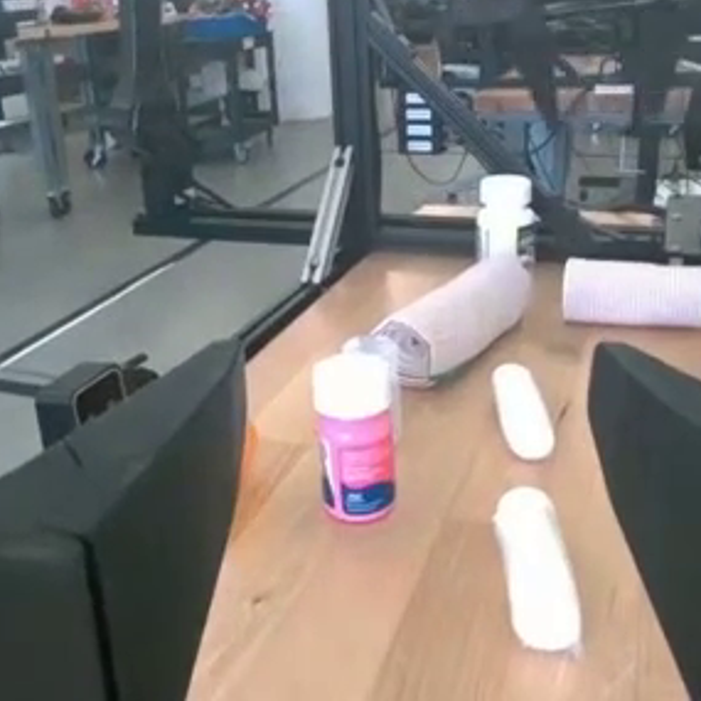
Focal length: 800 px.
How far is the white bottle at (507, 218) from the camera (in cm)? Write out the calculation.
Actual size ≈ 5.1 cm
Endpoints: (478, 217), (537, 221)
Size in pixels = √((537 - 478)² + (221 - 217)²) = 59 px
Depth = focal length × actual size / size in pixels = 800 × 5.1 / 59 = 69.2 cm
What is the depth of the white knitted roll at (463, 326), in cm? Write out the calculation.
Actual size ≈ 5.2 cm
Endpoints: (440, 288), (480, 353)
Size in pixels = √((480 - 440)² + (353 - 288)²) = 76 px
Depth = focal length × actual size / size in pixels = 800 × 5.2 / 76 = 54.7 cm
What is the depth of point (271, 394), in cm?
53.6
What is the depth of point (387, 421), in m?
0.39
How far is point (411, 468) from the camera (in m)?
0.44
